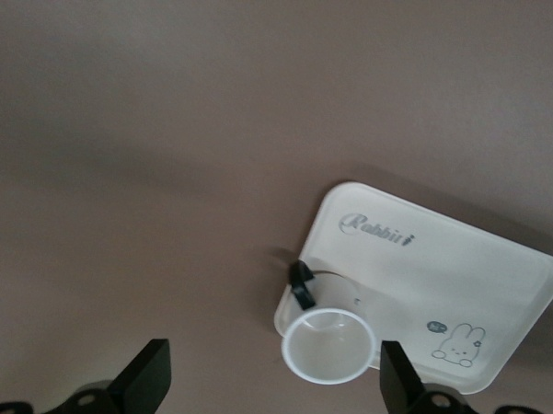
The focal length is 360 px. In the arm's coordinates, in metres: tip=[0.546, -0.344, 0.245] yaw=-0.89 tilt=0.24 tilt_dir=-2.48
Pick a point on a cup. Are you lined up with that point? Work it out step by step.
Cup: pixel (329, 340)
Spot straight below the gripper: (288, 207)
Gap right in the image ≈ 0.046 m
Gap up in the image ≈ -0.162 m
Image right, in the arm's axes = (cos(yaw), sin(yaw)) = (cos(-0.89), sin(-0.89)) = (0.629, -0.777)
Image up, in the arm's axes = (-sin(yaw), cos(yaw)) = (0.777, 0.629)
Move = gap right * image right + gap up * image up = 0.046 * (0.629, -0.777) + (-0.162) * (0.777, 0.629) = (-0.097, -0.138) m
Target = tip + move = (0.546, -0.344) + (-0.097, -0.138) = (0.449, -0.482) m
Distance to move = sqrt((-0.097)^2 + (-0.138)^2) = 0.169 m
Lined up (within 0.02 m)? 0.169 >= 0.02, so no
